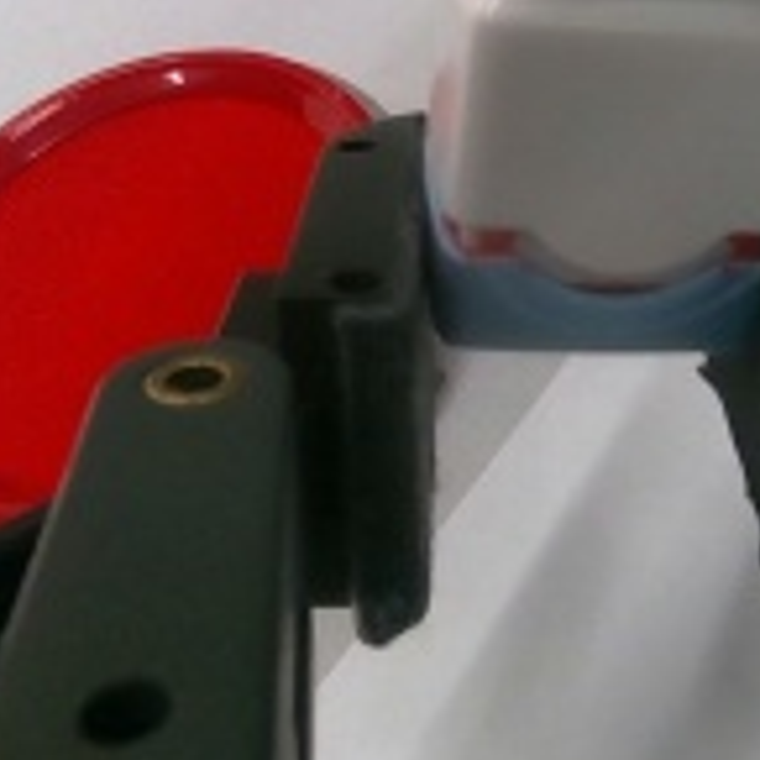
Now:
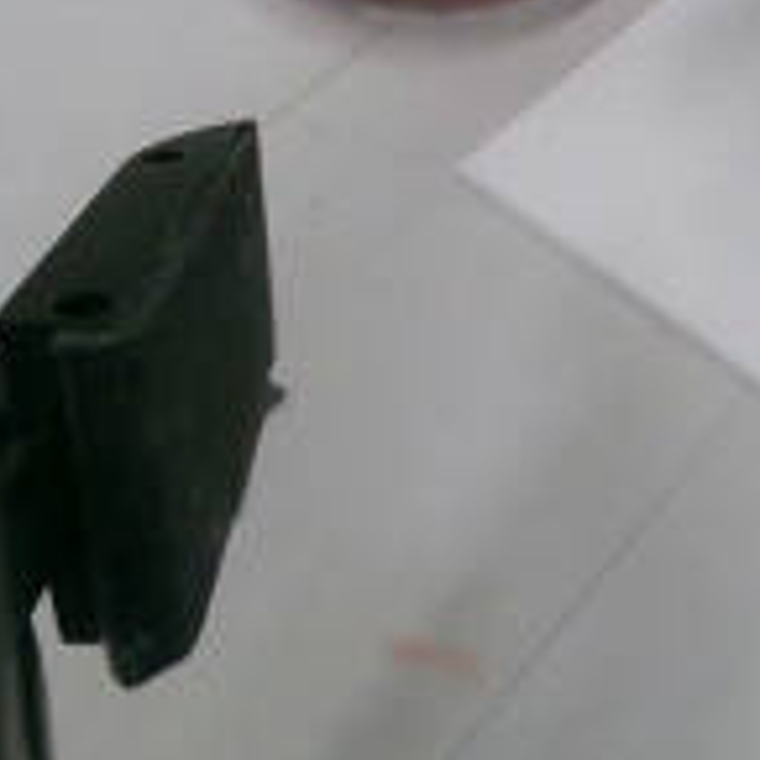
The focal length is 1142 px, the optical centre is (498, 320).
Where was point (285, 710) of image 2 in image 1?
out of view
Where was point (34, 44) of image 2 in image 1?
out of view
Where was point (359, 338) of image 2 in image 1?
out of view
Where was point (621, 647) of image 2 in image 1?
out of view
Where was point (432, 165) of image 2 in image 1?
out of view
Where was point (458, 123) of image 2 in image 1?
out of view
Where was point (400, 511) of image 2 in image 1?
out of view
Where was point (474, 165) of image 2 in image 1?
out of view
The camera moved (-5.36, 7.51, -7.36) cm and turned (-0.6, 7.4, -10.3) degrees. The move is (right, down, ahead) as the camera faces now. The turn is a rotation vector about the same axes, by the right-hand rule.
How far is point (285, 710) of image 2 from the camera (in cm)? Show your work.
Match in image 1: out of view, so can't triangulate
Estimated depth ≈ 14.2 cm
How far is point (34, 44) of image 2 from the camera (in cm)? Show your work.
Match in image 1: out of view, so can't triangulate
Estimated depth ≈ 20.5 cm
